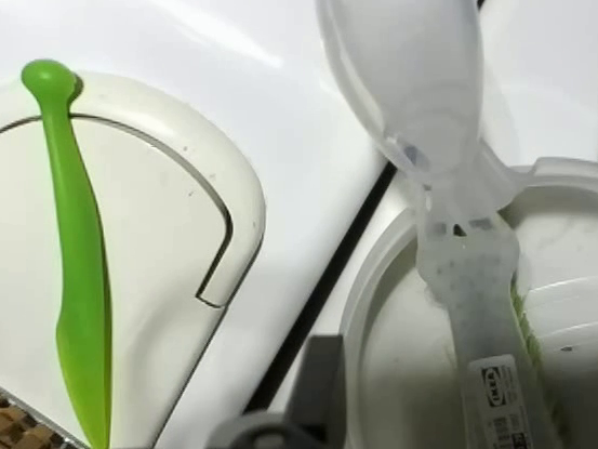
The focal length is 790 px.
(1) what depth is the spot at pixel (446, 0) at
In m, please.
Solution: About 0.20 meters from the camera.
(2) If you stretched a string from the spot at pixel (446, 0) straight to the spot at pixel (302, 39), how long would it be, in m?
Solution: Looks like 0.13 meters.
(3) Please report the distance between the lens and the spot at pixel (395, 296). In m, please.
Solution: Close to 0.34 meters.
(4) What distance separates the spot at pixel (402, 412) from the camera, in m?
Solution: The spot at pixel (402, 412) sits about 0.35 meters away.
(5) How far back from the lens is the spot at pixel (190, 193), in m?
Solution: 0.33 meters or so.
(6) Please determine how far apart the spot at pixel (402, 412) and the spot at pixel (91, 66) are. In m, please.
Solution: Looks like 0.20 meters.
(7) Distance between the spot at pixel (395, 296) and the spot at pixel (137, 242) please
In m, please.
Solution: Looks like 0.11 meters.
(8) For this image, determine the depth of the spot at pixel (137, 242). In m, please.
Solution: Close to 0.34 meters.
